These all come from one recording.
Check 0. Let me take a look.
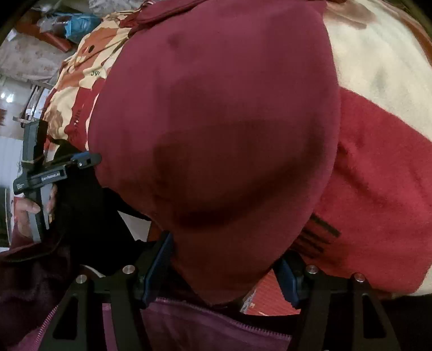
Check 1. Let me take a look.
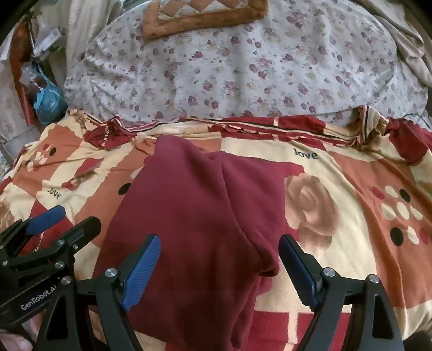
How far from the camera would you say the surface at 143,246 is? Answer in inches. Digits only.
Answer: 3.6
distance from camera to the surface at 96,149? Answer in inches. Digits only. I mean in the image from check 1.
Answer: 18.4
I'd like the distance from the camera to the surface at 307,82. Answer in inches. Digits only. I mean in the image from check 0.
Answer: 3.2
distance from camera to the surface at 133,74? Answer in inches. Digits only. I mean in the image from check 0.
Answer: 7.0
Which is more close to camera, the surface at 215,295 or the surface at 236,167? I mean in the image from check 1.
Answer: surface at 215,295
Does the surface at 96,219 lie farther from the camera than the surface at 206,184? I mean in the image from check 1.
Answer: nope
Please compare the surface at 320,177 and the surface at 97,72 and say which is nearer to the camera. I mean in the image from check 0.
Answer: surface at 320,177
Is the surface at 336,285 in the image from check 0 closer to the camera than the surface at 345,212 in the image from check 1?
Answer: yep
